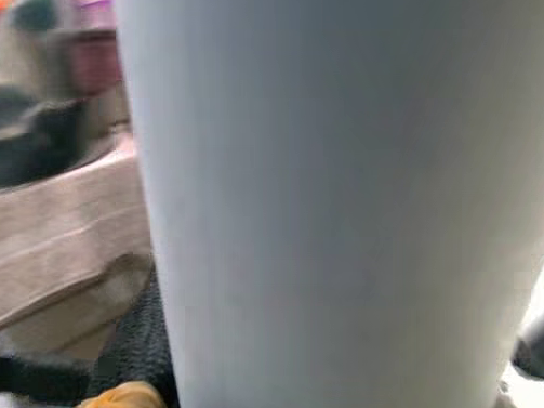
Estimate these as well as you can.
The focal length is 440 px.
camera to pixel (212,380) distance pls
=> 6.0 cm
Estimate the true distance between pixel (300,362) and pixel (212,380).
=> 1.5 cm
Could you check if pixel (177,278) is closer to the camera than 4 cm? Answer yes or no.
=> no
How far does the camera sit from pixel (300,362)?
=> 5.3 cm
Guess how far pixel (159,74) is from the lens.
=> 4.6 cm
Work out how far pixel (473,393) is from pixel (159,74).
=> 5.7 cm
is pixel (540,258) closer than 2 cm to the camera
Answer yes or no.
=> no
